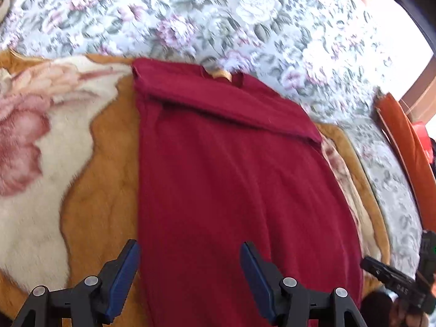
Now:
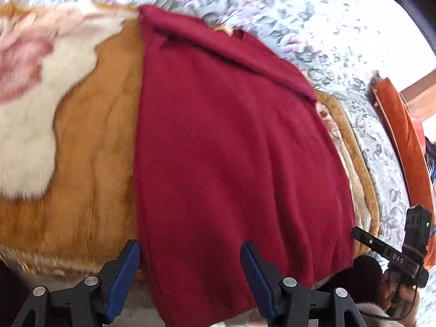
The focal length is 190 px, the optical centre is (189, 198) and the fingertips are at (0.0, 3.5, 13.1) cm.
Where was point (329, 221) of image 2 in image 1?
[334, 278]
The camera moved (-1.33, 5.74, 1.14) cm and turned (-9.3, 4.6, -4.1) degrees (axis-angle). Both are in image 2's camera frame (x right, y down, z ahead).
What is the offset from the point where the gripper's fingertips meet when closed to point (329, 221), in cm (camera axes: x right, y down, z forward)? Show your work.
Same point in image 1: (334, 278)
Lens distortion: too large to triangulate
Estimated depth ≈ 18.8 cm
Right of the camera ≈ 17.4 cm
Down from the camera ≈ 2.9 cm
Offset = (right, down, depth) - fingertips = (17.4, 2.9, 18.8) - (0.0, 3.5, 13.1) = (17.4, -0.6, 5.7) cm
Is that point where the fingertips would close? no
